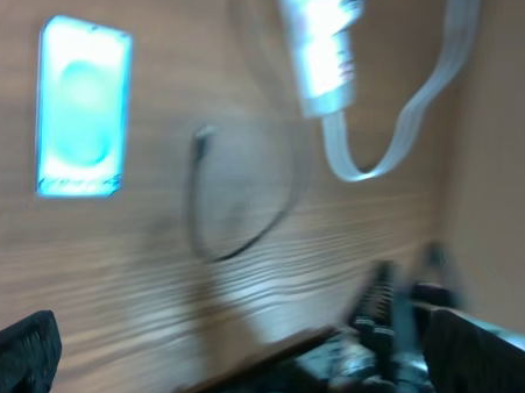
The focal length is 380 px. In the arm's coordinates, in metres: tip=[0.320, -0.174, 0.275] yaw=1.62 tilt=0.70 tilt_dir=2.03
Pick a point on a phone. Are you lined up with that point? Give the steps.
Phone: at (82, 107)
Spot straight below the gripper: (35, 180)
Gap right in the image ≈ 0.042 m
Gap up in the image ≈ 0.063 m
Image right, in the arm's axes = (cos(yaw), sin(yaw)) = (cos(1.62), sin(1.62)) = (-0.049, 0.999)
Image up, in the arm's axes = (-sin(yaw), cos(yaw)) = (-0.999, -0.049)
Move = gap right × image right + gap up × image up = 0.042 × (-0.049, 0.999) + 0.063 × (-0.999, -0.049) = (-0.065, 0.039) m
Target = tip + move = (0.320, -0.174) + (-0.065, 0.039) = (0.255, -0.135) m
Length of the move = √((-0.065)² + 0.039²) = 0.076 m
Lined up (within 0.02 m)? 0.076 ≥ 0.02, so no
